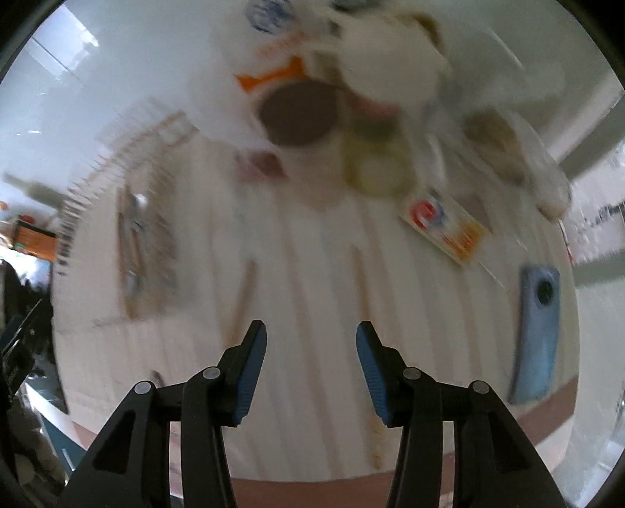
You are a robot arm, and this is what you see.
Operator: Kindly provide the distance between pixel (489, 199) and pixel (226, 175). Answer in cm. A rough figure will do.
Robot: 30 centimetres or so.
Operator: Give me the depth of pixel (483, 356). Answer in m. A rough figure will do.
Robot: About 0.18 metres.
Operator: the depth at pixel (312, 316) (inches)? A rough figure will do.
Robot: About 9 inches from the camera.
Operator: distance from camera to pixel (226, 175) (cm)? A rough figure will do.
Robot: It's about 26 centimetres away.
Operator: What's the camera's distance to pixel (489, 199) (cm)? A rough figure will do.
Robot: It's 20 centimetres away.
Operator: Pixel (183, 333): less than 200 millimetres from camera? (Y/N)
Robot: N
